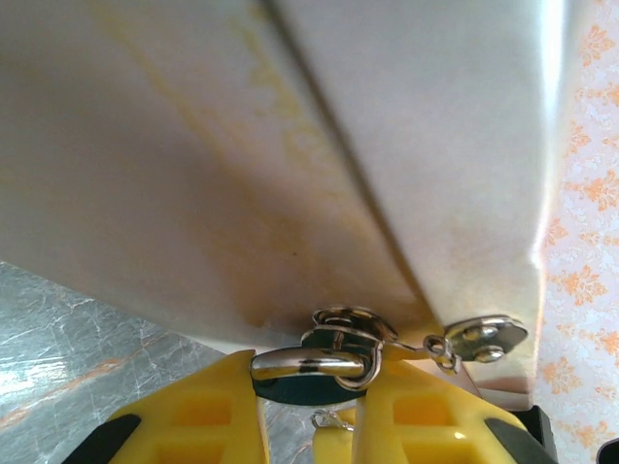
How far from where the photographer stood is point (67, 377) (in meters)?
0.146

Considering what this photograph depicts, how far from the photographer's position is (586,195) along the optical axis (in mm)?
571

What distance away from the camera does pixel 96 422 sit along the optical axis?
15.9 centimetres

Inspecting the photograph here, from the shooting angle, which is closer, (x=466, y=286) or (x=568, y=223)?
(x=466, y=286)

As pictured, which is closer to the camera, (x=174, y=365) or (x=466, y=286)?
(x=466, y=286)

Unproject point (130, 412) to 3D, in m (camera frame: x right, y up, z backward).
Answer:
(-0.031, -0.031, -0.064)

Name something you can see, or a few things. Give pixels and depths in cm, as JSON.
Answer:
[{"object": "metal hasp", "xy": [483, 337], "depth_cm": 7.3}, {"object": "tiny teal padlock", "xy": [300, 390], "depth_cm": 7.6}]

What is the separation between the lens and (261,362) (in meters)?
0.071

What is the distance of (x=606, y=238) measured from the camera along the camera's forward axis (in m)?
0.554

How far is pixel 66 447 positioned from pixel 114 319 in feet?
0.175

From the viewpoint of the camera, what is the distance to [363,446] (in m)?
0.061

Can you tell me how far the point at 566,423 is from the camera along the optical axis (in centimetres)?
56.6

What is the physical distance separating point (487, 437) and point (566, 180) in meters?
0.653

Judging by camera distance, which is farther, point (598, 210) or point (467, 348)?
point (598, 210)

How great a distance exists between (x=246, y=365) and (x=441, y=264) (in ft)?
0.157

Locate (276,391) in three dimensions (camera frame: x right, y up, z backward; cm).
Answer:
(-0.7, -3.2, -7.6)

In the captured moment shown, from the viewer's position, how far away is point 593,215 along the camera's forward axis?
1.852 feet

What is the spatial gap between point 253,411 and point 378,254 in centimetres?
3.4
